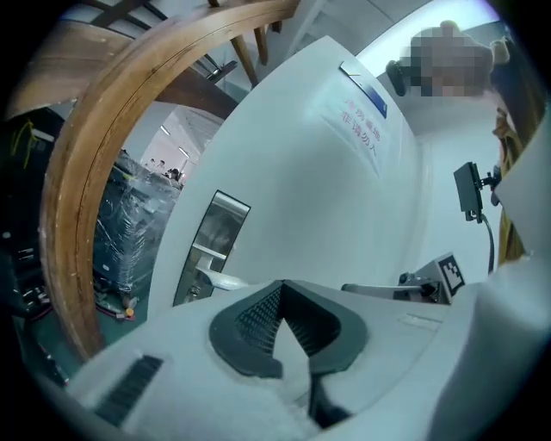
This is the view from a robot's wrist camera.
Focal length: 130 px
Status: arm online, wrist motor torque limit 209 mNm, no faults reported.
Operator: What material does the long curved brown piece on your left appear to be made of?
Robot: Wood
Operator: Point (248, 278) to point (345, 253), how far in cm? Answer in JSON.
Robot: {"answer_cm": 26.0}
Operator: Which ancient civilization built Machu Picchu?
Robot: The Inca
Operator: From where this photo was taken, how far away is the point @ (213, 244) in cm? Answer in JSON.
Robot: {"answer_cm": 21.6}
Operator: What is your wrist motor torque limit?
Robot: 209 mNm
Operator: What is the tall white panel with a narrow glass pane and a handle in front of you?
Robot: A door
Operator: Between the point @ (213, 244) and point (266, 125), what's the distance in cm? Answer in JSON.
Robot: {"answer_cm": 25.1}
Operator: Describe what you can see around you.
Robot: A large white door with a narrow window, a blue sign and some reddish writing fills the middle of the view. A curved wooden beam or rail and items wrapped in clear plastic are on the left, while a black device on a stand and a blurred-out area are on the right. Black gripper parts are at the bottom.
